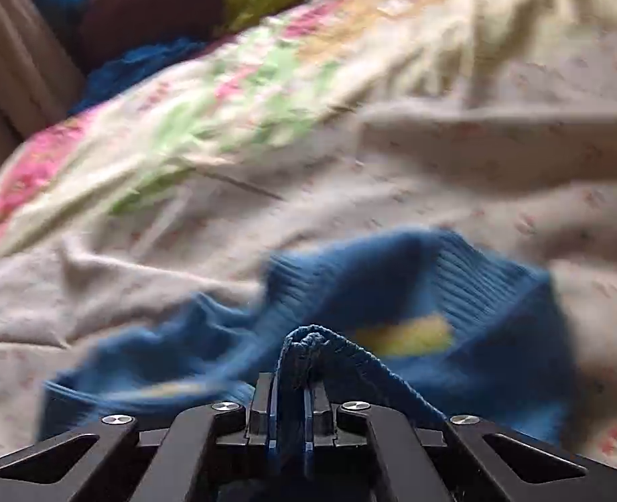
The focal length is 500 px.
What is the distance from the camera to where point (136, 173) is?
2.219 ft

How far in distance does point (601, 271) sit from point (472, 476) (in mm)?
219

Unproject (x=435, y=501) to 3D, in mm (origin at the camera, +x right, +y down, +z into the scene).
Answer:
(18, 34, 60)

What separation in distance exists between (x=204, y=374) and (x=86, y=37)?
224.9cm

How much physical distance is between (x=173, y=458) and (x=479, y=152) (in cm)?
32.9

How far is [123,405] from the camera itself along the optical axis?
30.5 cm

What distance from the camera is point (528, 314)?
0.718 ft

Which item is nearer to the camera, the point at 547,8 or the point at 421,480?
the point at 421,480

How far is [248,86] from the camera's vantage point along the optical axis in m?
0.737

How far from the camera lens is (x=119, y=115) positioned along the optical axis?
103.0 cm

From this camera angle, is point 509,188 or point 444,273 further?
point 509,188

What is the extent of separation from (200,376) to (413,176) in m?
0.223

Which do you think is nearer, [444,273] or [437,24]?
[444,273]

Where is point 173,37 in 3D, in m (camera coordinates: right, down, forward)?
(-0.569, -0.911, 1.939)

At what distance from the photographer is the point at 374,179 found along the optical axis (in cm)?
41.1

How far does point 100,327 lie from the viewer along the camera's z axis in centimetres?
43.3

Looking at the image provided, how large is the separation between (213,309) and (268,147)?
0.222m

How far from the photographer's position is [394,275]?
28.7 centimetres

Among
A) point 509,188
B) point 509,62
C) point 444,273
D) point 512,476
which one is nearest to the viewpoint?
point 512,476

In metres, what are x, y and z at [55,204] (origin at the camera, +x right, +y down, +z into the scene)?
(-0.400, -0.077, 0.721)

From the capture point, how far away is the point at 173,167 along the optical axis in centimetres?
57.3

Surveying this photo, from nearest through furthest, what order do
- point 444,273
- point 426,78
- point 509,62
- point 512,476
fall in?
point 512,476 → point 444,273 → point 509,62 → point 426,78

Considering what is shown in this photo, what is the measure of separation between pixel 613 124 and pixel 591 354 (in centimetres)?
15.9
